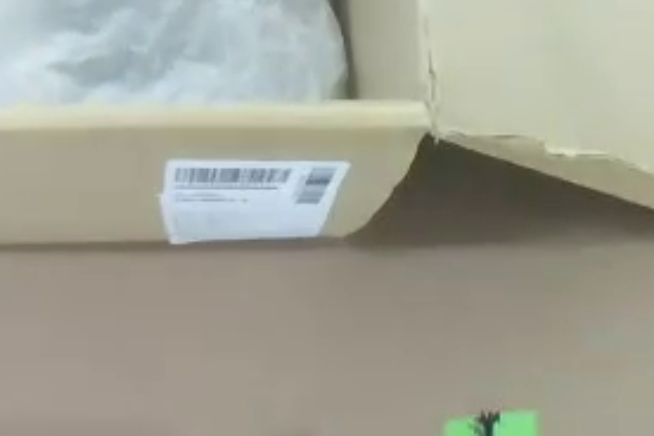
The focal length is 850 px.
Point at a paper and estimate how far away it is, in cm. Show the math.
Position in the image: (216, 200)
Opposite edges: (162, 201), (332, 201)
Size in the image = 332 - 162 = 170 px
Actual size ~ 5.0 cm
Depth = focal length * actual size / size in the image = 850 * 5.0 / 170 = 25.0 cm
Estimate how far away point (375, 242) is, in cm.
32.0
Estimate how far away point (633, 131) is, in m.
0.318
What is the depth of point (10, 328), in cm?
27.0
